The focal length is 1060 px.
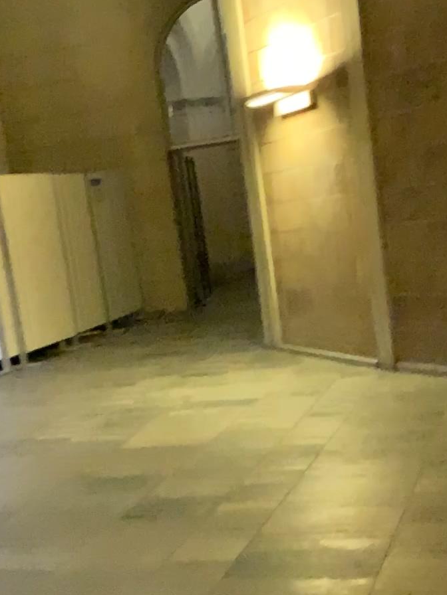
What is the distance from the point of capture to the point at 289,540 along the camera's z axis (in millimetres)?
4314

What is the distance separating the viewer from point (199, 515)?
4790 mm

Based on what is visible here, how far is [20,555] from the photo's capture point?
178 inches

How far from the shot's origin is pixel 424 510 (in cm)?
448
